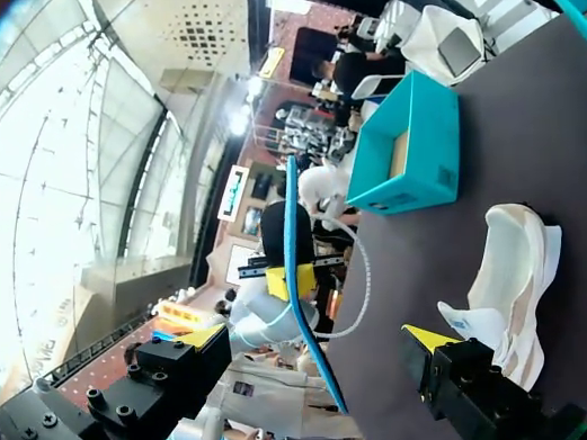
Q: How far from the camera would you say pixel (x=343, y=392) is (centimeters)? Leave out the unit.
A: 65
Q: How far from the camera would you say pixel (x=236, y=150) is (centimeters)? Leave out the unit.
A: 734
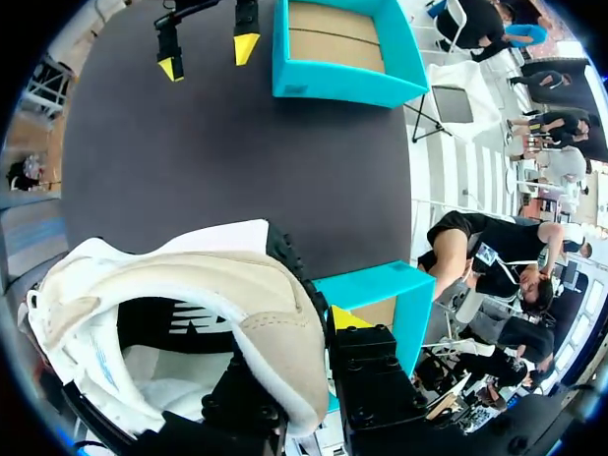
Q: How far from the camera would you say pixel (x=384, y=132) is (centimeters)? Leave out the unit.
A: 44
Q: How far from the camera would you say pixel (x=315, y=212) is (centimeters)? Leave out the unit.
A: 44
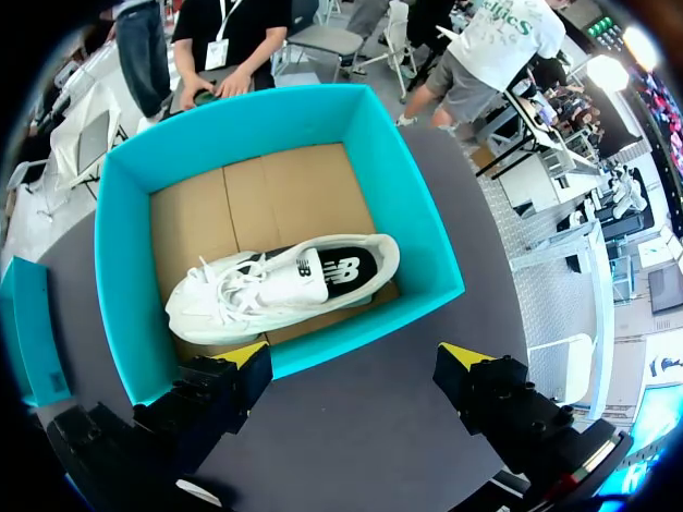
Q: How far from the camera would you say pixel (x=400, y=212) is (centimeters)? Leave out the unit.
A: 29
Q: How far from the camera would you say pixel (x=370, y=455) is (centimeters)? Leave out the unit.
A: 28
